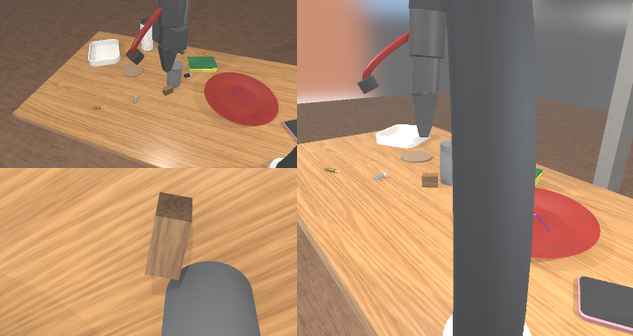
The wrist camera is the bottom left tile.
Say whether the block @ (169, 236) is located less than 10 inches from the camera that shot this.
yep
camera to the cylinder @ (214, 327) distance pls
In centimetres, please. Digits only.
19.0
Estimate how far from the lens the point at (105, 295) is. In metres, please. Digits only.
0.254
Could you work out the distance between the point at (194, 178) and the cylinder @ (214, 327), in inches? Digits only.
2.9
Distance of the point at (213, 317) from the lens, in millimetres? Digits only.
195
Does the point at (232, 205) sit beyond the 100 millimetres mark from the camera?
yep
